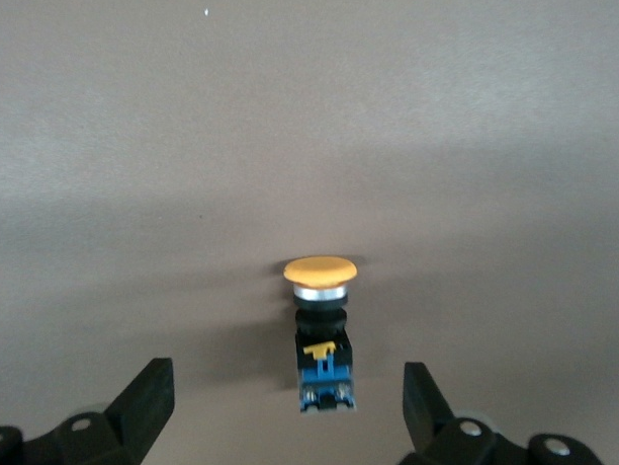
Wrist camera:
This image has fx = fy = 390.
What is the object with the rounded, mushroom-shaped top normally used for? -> Being pressed to operate an electrical switch.
If I'm looking through this camera, how far away is the button @ (321, 333) in cm? Round it. Leave out the unit. -> 20
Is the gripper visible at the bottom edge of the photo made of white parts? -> No, its parts are black.
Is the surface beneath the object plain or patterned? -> It is plain, without a pattern.
What depth would a depth sensor at the camera report for the point at (20, 89) in cm? Round it. Leave out the unit. -> 20
Work out which of the point at (491, 361) and the point at (432, 77) is closer to the camera. -> point at (432, 77)
